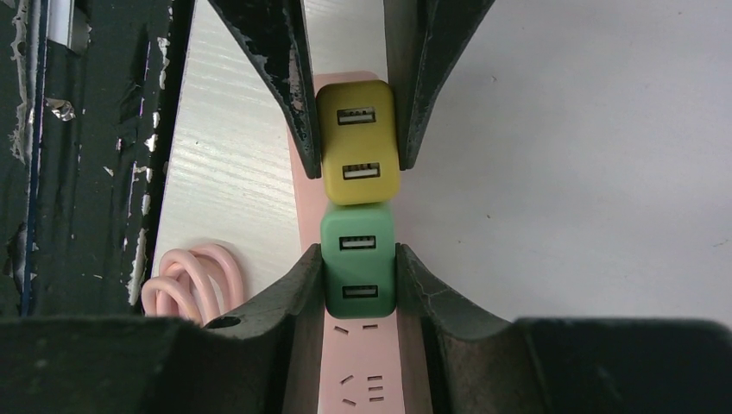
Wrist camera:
Suppose the pink socket strip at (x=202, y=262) were placed in the yellow plug at (x=356, y=103)'s spot. Would it appear larger in the camera image than it does now? yes
When a scanner sweeps this picture from top to bottom, does it reach the yellow plug at (x=356, y=103) earlier than the pink socket strip? yes
If the camera faces along -z, as in OpenGL, which would have the larger z coordinate, the pink socket strip or the yellow plug at (x=356, y=103)? the yellow plug
Moving from the pink socket strip to the yellow plug at (x=356, y=103), does the horizontal pixel coordinate increase? yes
Loading items starting from the right side of the image, is the pink socket strip loaded before or after the green plug at (x=356, y=226)? after
Scanning the photo from top to bottom, do you reach the pink socket strip before the yellow plug at (x=356, y=103)? no
